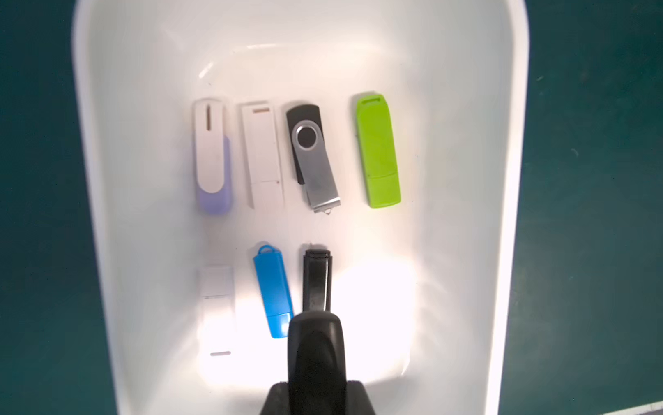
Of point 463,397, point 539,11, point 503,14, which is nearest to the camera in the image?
point 503,14

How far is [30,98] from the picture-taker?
0.526 ft

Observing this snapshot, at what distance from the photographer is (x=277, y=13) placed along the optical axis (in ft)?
0.42

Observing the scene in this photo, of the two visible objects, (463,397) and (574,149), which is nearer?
(463,397)

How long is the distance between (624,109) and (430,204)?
12.7 cm

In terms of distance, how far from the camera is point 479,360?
13.4 centimetres

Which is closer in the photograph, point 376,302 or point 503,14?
point 503,14

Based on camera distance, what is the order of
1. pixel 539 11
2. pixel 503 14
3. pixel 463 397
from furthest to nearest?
pixel 539 11 > pixel 463 397 > pixel 503 14

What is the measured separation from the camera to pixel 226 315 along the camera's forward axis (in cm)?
17.5

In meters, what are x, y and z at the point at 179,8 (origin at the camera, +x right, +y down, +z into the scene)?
(-0.062, -0.075, 0.114)

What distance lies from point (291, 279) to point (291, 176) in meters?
0.06

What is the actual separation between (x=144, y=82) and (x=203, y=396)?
168 millimetres

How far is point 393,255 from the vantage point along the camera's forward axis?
176mm

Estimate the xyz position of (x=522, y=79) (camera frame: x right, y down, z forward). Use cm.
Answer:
(7.2, -4.5, 10.9)

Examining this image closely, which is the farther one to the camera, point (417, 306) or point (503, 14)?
point (417, 306)

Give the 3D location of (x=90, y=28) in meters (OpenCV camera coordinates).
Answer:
(-0.085, -0.059, 0.098)

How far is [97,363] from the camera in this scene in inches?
6.98

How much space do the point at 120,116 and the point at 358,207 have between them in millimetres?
125

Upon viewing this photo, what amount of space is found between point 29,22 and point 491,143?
0.831 feet

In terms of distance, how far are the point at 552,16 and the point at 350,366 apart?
0.767ft

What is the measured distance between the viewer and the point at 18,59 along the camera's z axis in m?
0.16

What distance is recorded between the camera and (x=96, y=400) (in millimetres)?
180

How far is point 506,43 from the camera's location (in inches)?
4.20
